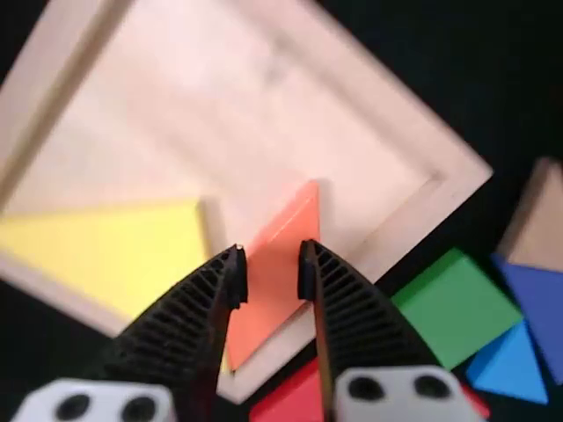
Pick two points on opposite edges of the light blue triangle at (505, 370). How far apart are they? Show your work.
Physical span ≈ 2.6 cm
Edge pixels: (469, 382), (537, 361)
Apparent span = sqrt((537 - 469)^2 + (382 - 361)^2) = 71 px
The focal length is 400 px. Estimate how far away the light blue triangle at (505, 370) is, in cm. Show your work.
Distance from the camera = focal length * physical span / apparent span = 400 * 2.6 / 71 = 14.6 cm
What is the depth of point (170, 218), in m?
0.121
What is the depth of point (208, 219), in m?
0.128
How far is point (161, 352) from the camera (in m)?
0.086
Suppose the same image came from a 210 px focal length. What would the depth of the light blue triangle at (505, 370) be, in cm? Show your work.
Distance from the camera = focal length * physical span / apparent span = 210 * 2.6 / 71 = 7.7 cm
